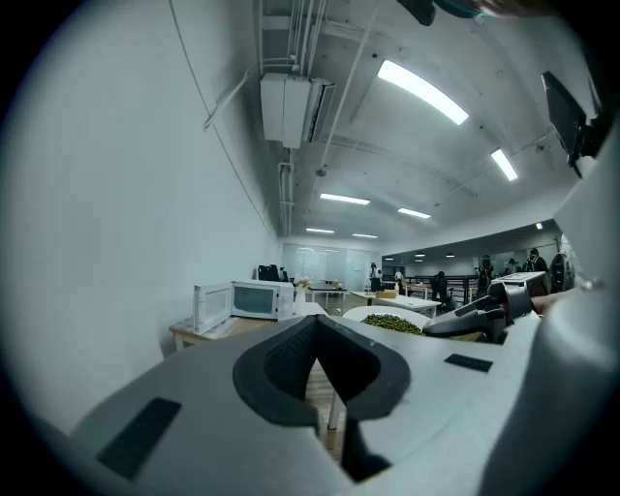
Q: what is distance of the spot at (358, 234) to the camera
Measure in meters.
A: I'd estimate 6.0 metres.
Q: For this image, determine the depth of the spot at (310, 159). Measure in meters.
A: Roughly 3.0 metres.
Q: Work out how much farther the spot at (389, 213) lies from the camera than the spot at (212, 239) does. Measure in meters.
A: The spot at (389, 213) is 4.0 metres farther back.
Q: How far from the spot at (296, 245) is the spot at (358, 234) in meters?
A: Best guess: 2.6 metres.
Q: How far does the camera sit from the spot at (391, 207) in meters?
A: I'd say 4.7 metres.
Q: Guess how far the spot at (296, 245) is from the lens. Measure in meters.
A: Depth: 5.9 metres.
Q: Where along the depth axis is the spot at (394, 225), counting from the camera in meters?
A: Looks like 5.7 metres.
